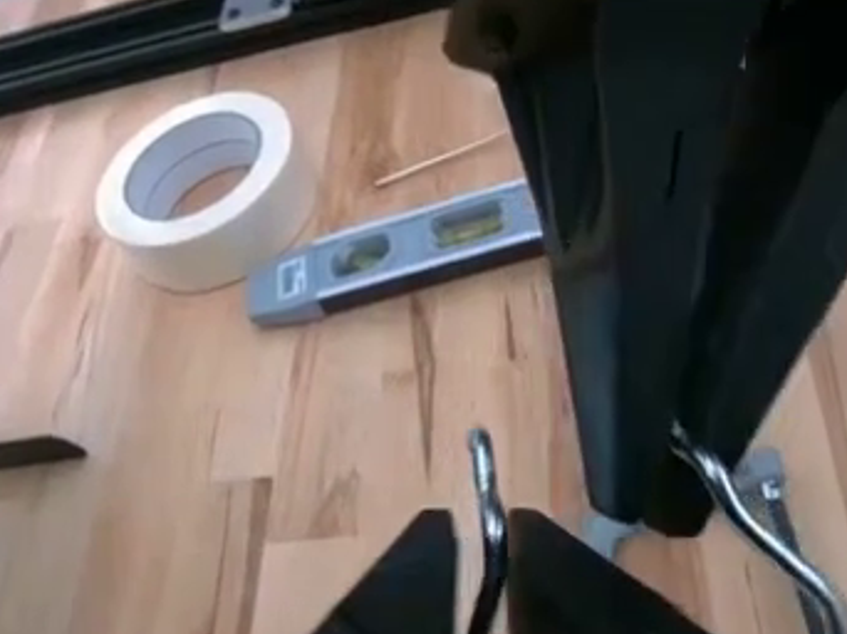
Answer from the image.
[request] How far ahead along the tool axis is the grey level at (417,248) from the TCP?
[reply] 0.289 m
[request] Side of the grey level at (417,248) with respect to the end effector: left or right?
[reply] left
